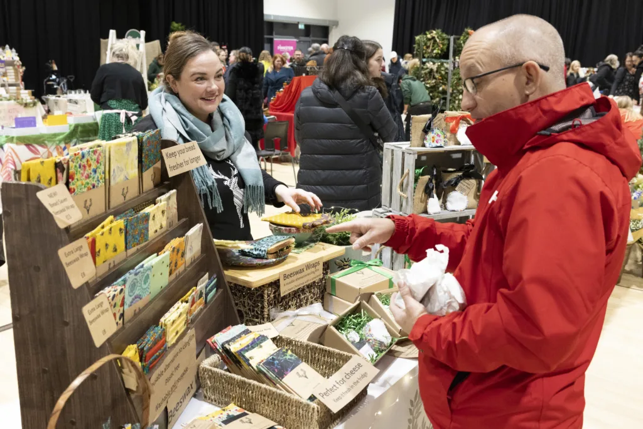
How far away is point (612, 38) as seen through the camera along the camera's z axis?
15.2 meters

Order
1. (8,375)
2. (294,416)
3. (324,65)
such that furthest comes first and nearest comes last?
(324,65), (8,375), (294,416)

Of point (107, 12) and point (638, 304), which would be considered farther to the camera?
point (107, 12)

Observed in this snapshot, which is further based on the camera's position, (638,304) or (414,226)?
(638,304)

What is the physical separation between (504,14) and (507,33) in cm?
1750

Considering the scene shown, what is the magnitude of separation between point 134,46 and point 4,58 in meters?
1.79

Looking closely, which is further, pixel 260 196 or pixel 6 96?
pixel 6 96

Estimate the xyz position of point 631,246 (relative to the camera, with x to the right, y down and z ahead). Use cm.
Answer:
(274, 28, 485)

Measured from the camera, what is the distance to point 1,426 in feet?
7.23

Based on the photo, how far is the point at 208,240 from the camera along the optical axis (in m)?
1.64

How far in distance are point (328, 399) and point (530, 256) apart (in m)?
0.67

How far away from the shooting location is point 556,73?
1.11 metres

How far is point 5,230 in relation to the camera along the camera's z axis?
3.38 feet

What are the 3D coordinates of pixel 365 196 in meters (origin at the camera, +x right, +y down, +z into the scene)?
(0.32, -0.13, 3.90)

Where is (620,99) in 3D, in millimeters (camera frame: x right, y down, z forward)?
(2880, -1108, 5289)

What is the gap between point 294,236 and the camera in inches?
81.9

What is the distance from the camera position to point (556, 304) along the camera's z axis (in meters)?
0.95

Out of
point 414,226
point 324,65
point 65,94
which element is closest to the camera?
point 414,226

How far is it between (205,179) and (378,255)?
1.56m

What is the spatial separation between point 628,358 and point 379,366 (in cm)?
246

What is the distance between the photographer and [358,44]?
3.59m

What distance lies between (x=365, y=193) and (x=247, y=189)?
1.78 meters

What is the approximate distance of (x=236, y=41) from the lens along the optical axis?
17.6 m
